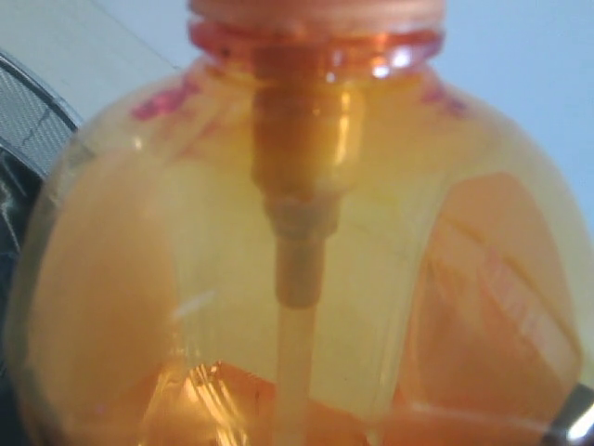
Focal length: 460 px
Q1. Please report the distance between the lens and point x=571, y=158. (Unit: inches) Format: JSON
A1. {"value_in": 18.1}

Q2. Please report the distance between the lens and point x=535, y=89. (Unit: inches) Format: JSON
A2. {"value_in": 17.2}

Q3. Please report the distance between the lens and point x=539, y=98. (Unit: inches) Format: JSON
A3. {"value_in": 17.3}

Q4. Please report the distance between the lens and point x=589, y=115. (Unit: inches) Format: JSON
A4. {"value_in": 17.3}

Q5. Please report the distance between the lens and point x=148, y=81. (Unit: inches) Format: JSON
A5. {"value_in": 17.7}

Q6. Please report the distance between the lens and point x=568, y=153. (Unit: inches) Format: JSON
A6. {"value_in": 18.1}

Q7. distance from point x=539, y=98 to point x=571, y=158? (Unit: inches) Format: JSON
A7. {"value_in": 2.9}

